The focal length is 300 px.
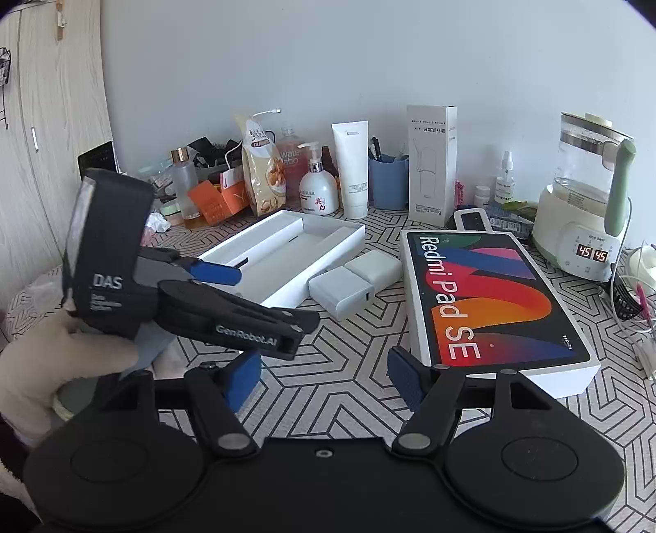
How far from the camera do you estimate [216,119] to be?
71.3 centimetres

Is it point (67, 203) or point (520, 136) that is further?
point (67, 203)

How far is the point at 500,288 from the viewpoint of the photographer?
28.7cm

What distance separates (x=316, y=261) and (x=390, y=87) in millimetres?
415

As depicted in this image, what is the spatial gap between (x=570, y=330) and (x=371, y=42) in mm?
600

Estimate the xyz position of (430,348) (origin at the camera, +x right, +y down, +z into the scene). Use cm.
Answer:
(8.7, 5.2, 23.4)

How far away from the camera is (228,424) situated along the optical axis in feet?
0.205

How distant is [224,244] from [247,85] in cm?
46.9

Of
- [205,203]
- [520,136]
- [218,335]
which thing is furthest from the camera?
[205,203]

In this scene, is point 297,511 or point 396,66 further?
point 396,66

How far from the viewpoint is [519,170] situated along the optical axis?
0.472 metres

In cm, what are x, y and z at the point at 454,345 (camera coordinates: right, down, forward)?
(10.8, 5.0, 23.3)

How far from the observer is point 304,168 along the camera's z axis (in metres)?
0.642

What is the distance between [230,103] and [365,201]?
46.5cm

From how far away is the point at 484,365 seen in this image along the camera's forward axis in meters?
0.210

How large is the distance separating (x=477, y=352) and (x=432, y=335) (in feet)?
0.137

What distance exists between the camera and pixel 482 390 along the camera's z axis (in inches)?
3.20

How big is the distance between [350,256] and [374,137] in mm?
277

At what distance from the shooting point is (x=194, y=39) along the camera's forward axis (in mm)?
592

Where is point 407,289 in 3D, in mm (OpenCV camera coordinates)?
(93, 5, 329)

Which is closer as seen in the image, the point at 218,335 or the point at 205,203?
the point at 218,335

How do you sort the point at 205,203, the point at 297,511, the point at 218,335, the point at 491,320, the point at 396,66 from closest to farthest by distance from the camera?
the point at 297,511 < the point at 218,335 < the point at 491,320 < the point at 396,66 < the point at 205,203

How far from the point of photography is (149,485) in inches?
1.56
